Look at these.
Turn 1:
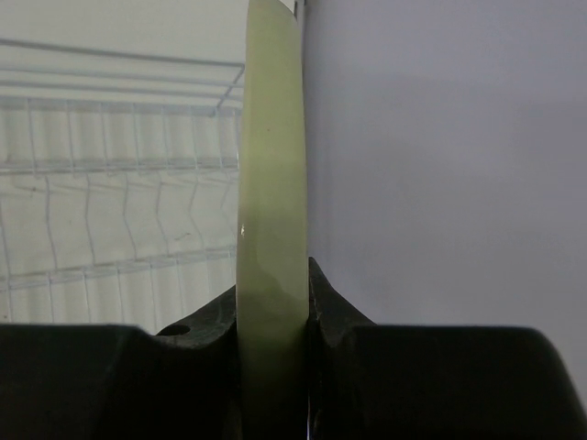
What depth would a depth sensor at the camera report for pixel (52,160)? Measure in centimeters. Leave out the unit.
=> 35.9
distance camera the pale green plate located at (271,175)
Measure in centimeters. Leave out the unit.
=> 8.6
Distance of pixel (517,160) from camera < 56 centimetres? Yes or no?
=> yes
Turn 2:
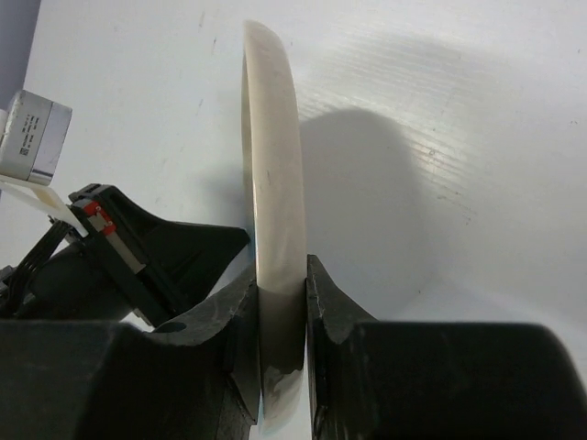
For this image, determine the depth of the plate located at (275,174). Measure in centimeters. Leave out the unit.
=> 10.9
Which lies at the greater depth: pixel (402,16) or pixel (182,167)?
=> pixel (182,167)
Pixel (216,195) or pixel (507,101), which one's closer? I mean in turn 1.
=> pixel (507,101)
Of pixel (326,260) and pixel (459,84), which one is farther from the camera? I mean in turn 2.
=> pixel (326,260)
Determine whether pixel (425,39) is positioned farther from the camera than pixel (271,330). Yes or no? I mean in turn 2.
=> yes
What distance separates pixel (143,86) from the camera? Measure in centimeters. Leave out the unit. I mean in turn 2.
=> 34.9
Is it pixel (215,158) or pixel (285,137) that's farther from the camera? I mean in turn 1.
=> pixel (215,158)
